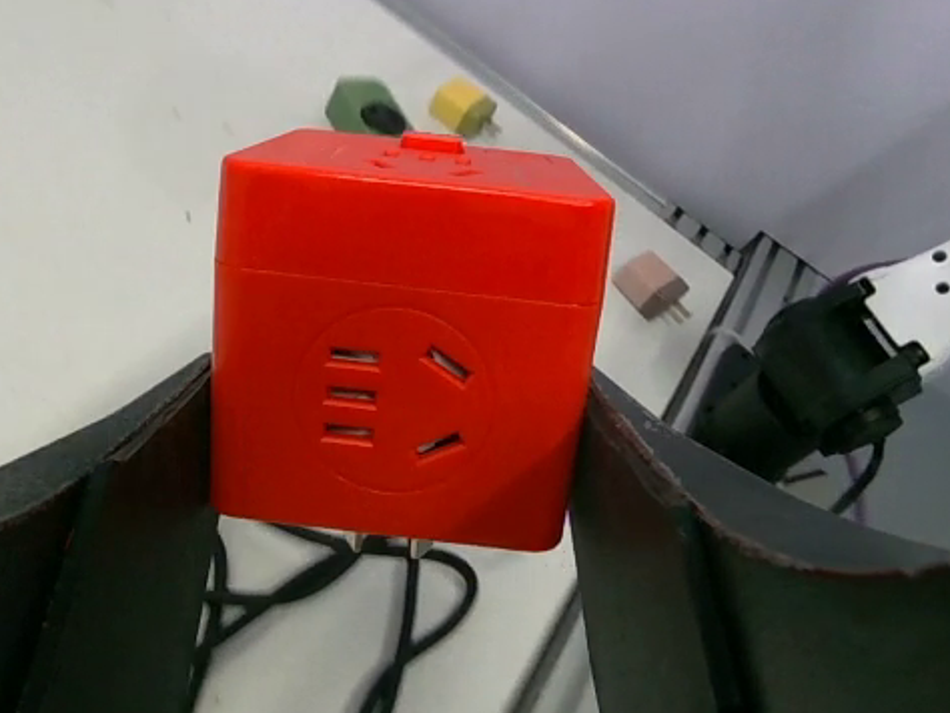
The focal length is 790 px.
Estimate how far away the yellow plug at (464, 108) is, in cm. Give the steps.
Actual size ≈ 5.4 cm
Endpoints: (437, 90), (489, 125)
Apparent size = √((489 − 437)² + (125 − 90)²) = 63 px
Distance from the camera = focal length × actual size ÷ apparent size = 790 × 5.4 ÷ 63 = 67.7 cm
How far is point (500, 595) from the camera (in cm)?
41.9
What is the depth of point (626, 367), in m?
0.573
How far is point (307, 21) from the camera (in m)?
0.703
